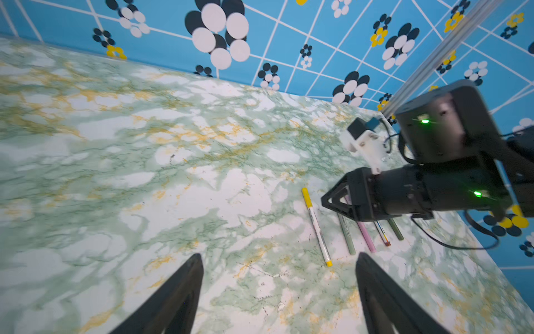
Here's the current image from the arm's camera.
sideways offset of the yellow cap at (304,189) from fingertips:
0.06 meters right
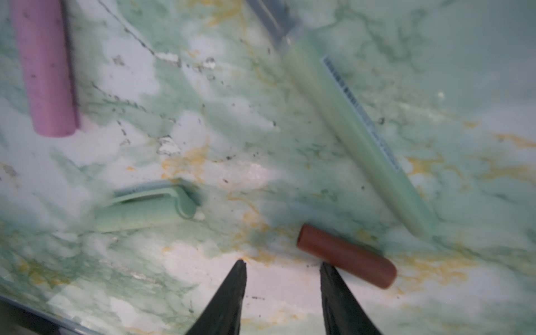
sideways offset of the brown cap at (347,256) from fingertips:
0.03 meters right
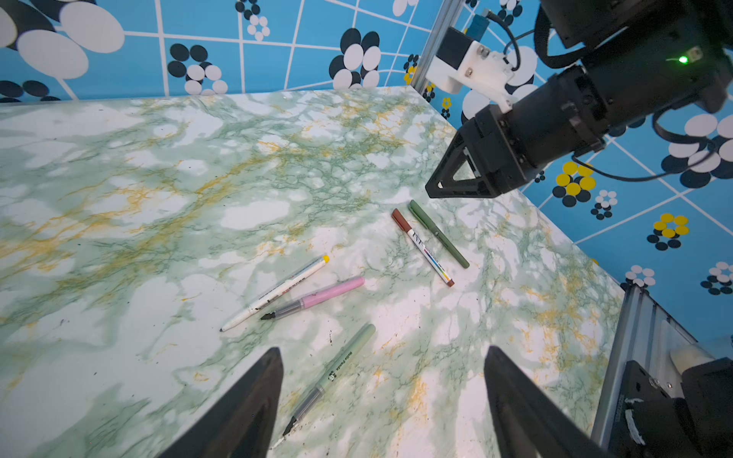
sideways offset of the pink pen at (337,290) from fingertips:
0.05 meters left
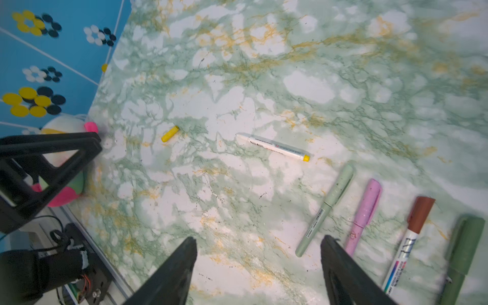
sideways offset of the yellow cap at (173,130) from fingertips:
0.16 meters left
